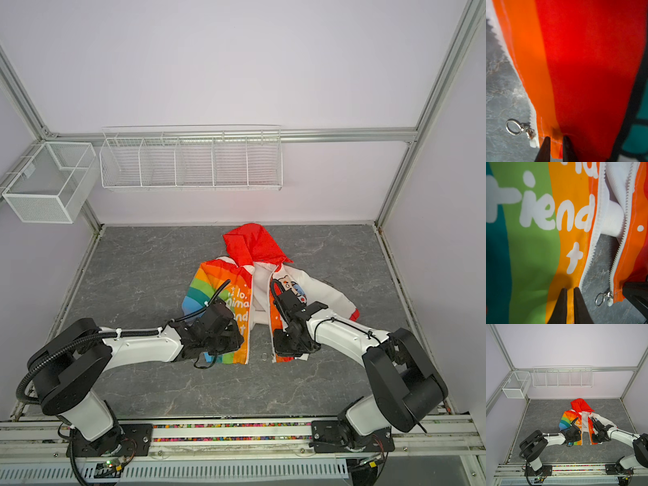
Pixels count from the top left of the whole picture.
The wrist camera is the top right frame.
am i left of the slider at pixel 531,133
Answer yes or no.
No

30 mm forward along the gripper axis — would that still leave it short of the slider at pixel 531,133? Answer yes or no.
No

